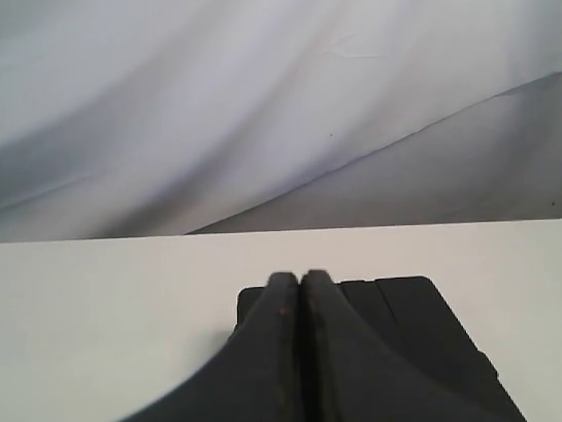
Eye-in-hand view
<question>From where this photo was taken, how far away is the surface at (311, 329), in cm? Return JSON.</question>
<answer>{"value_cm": 9.4}</answer>
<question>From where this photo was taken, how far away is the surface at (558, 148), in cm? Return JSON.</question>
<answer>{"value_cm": 111.8}</answer>
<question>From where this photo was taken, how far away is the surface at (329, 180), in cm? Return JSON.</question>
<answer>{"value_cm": 108.0}</answer>
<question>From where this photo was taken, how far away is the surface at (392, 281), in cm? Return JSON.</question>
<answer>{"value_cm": 56.5}</answer>
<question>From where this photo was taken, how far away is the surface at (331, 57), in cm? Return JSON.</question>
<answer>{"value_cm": 96.6}</answer>
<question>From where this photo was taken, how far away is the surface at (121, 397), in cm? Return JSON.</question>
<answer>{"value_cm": 48.9}</answer>
